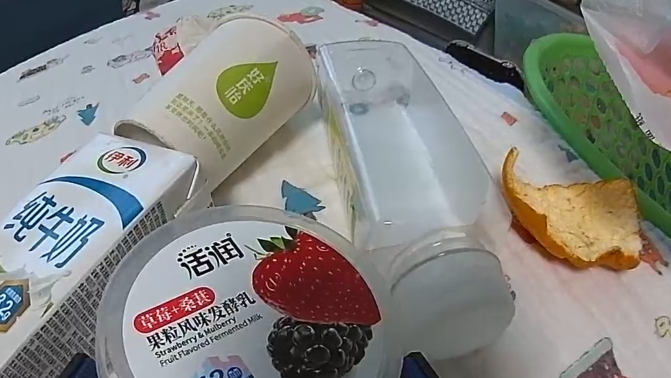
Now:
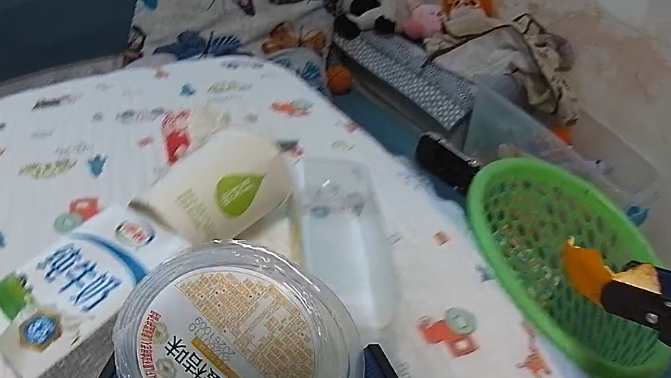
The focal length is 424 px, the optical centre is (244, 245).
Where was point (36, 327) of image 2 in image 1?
[1, 301]
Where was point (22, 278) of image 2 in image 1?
out of view
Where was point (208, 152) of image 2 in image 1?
[201, 48]
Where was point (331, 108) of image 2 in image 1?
[346, 9]
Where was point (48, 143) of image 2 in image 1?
[35, 108]
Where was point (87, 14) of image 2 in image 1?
out of view
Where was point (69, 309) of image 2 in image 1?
[40, 270]
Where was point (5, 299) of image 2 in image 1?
out of view
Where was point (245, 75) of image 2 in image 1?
out of view
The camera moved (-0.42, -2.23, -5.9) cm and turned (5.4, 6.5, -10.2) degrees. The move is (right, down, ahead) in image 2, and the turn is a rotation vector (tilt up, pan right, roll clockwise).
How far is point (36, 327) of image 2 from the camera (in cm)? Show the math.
Match in image 1: (1, 301)
Lens distortion: too large to triangulate
Depth by eye ≈ 17.0 cm
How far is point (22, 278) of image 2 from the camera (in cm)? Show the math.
Match in image 1: out of view, so can't triangulate
Depth by eye ≈ 19.1 cm
